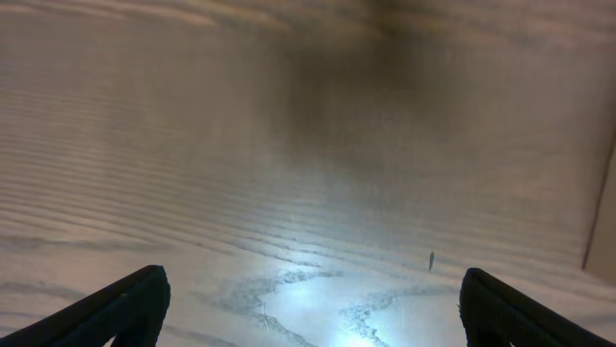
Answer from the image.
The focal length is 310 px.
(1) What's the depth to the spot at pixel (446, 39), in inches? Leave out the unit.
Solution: 9.0
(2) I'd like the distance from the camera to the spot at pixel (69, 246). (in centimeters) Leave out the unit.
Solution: 26.3
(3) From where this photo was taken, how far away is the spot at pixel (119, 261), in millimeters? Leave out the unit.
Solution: 259
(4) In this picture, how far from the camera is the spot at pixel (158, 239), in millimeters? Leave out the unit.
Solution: 255
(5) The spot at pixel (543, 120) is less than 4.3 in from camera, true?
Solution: No.
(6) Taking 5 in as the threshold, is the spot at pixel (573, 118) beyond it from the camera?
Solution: Yes.
